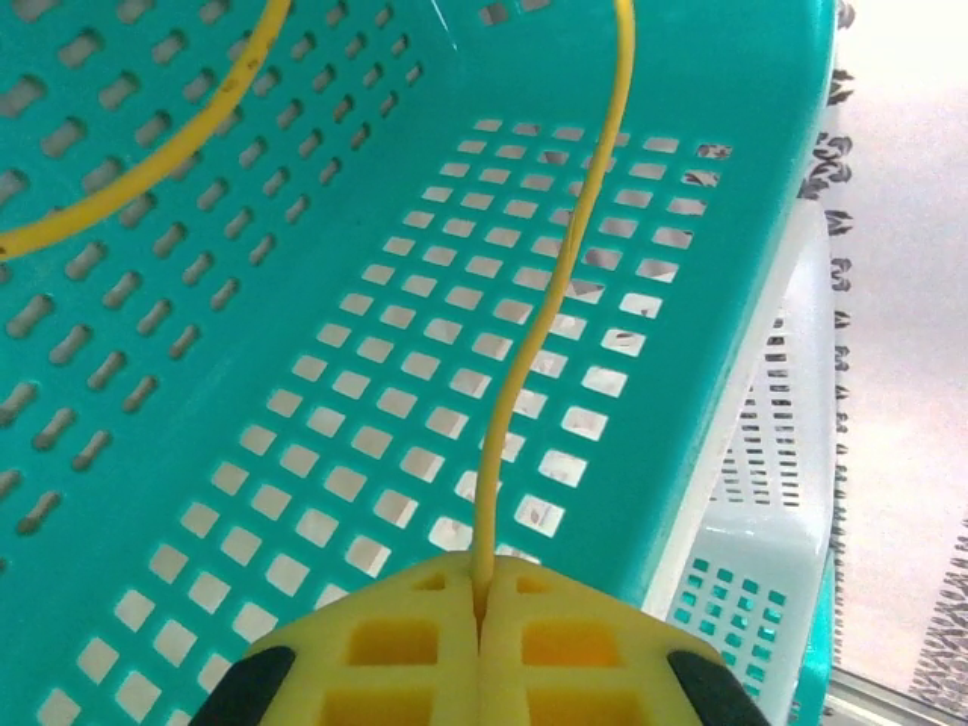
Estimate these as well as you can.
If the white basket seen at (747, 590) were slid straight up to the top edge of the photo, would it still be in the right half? Yes
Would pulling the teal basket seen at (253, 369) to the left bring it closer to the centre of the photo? No
